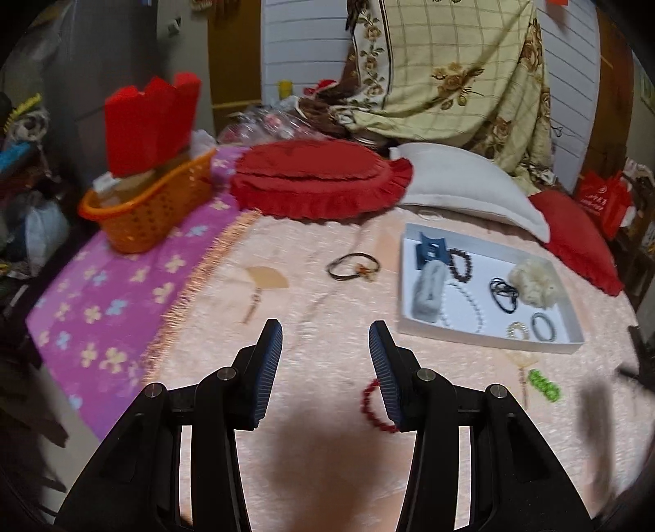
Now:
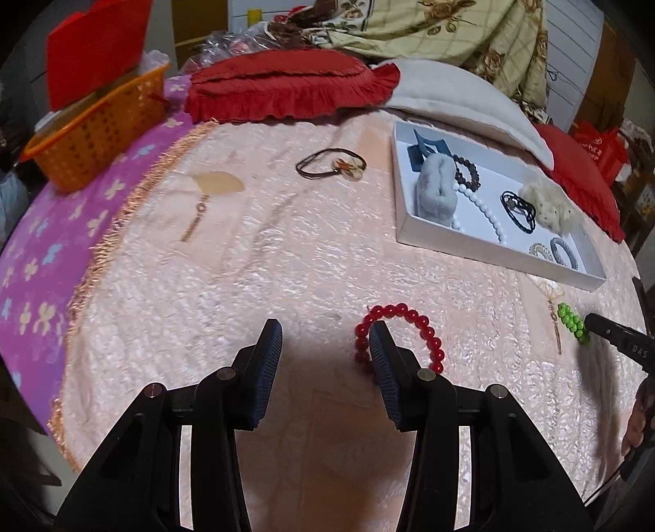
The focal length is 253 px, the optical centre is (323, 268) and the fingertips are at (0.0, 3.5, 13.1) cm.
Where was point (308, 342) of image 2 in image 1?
[332, 398]
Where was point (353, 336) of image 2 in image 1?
[361, 396]
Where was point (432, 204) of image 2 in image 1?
[423, 306]
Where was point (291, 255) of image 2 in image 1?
[323, 342]
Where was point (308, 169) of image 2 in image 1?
[336, 271]
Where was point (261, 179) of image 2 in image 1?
[300, 278]
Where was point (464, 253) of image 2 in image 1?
[447, 338]
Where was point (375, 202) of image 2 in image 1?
[384, 301]
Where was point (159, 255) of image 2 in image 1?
[225, 331]
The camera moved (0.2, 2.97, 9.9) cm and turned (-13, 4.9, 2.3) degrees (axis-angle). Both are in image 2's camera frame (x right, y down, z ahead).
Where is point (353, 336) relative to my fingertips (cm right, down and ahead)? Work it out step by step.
Same point in image 1: (361, 396)
Lens distortion: too large to triangulate
Depth by eye ≈ 16.5 cm
Right of the camera ≈ 2.0 cm
Down from the camera ≈ 4.6 cm
From the fingertips = (right, down, depth) − fingertips = (2.0, 4.6, 16.5) − (0.0, 3.5, 13.1) = (2.0, 1.1, 3.4) cm
Between the fingers? no
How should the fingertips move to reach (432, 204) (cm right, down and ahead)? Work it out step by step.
Same point in image 1: (423, 306)
Lens distortion: too large to triangulate
Depth by eye ≈ 19.6 cm
Right of the camera ≈ 9.2 cm
Down from the camera ≈ -5.4 cm
From the fingertips = (right, down, depth) − fingertips = (9.2, -5.4, 19.6) − (0.0, 3.5, 13.1) = (9.2, -8.9, 6.5) cm
Between the fingers? no
